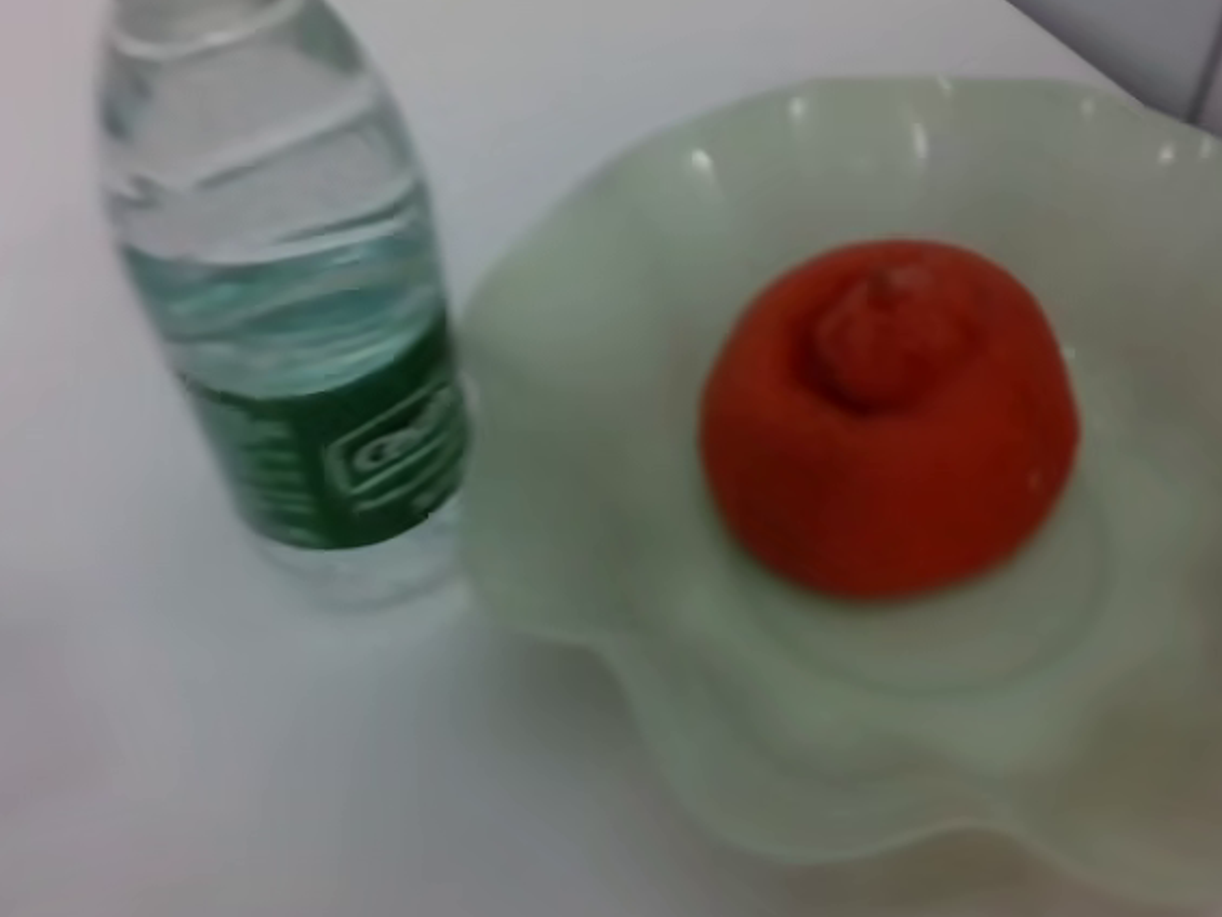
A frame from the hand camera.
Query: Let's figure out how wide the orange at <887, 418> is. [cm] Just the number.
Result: 8.3
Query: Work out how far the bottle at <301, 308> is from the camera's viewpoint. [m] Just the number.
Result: 0.240
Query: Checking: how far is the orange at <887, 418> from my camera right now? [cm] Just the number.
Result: 27.8
